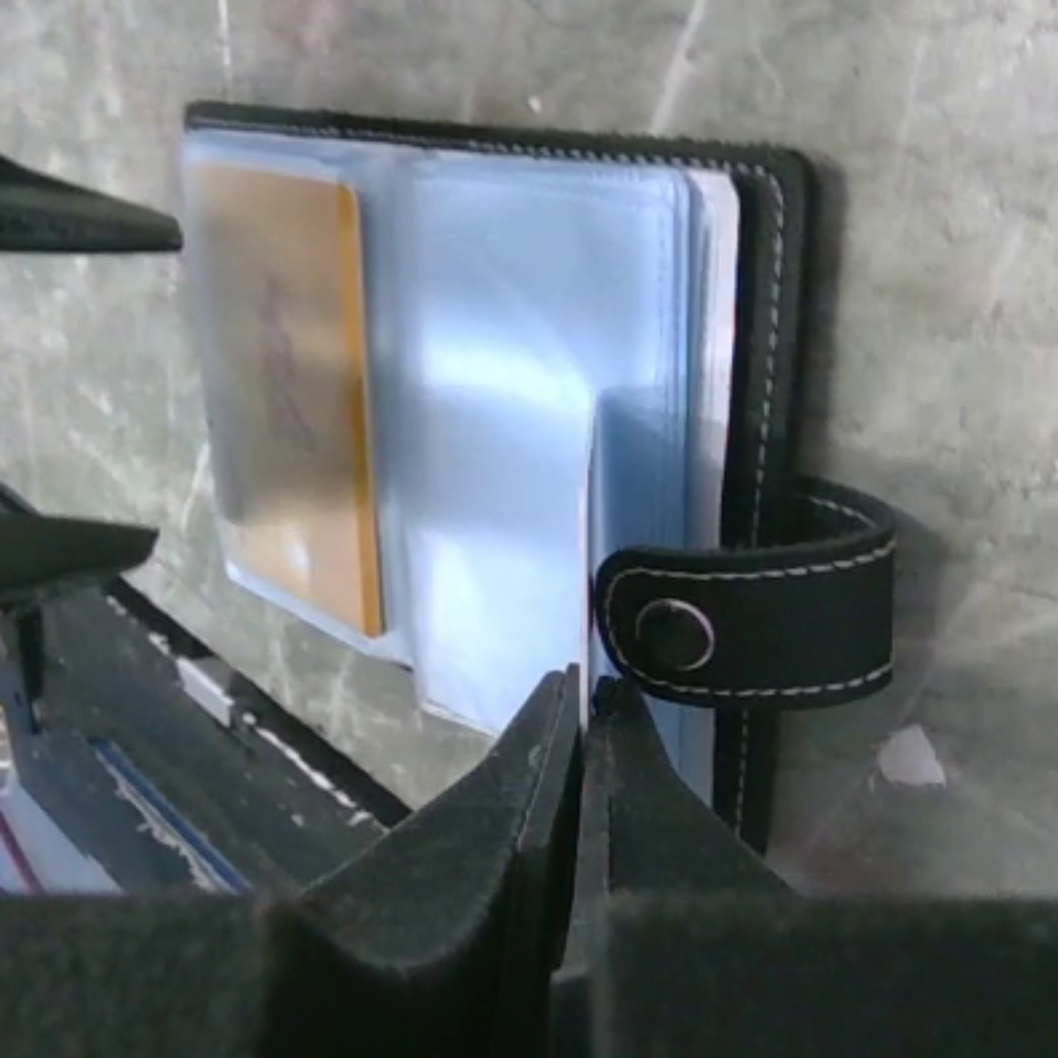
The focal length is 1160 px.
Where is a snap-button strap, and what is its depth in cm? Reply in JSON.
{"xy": [736, 629], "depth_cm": 13.5}
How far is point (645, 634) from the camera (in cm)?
13.8
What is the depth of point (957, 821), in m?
0.152
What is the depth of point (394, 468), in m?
0.206
